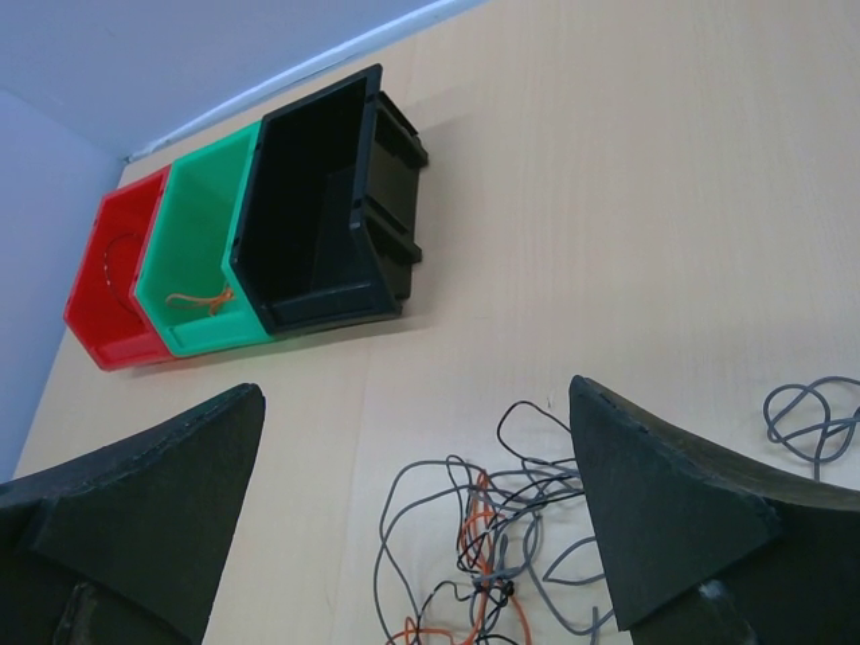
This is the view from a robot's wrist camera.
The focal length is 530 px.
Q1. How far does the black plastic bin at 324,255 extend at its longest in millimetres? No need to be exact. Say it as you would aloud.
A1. one hundred eighty-six millimetres

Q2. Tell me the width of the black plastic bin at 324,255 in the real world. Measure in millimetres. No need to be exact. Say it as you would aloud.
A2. one hundred thirty millimetres

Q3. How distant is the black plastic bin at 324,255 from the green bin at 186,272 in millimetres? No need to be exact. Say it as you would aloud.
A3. one hundred thirty-eight millimetres

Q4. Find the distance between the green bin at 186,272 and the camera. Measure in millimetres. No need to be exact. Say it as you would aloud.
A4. four hundred eighty-three millimetres

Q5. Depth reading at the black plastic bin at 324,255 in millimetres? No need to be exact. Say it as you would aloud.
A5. four hundred fifty millimetres

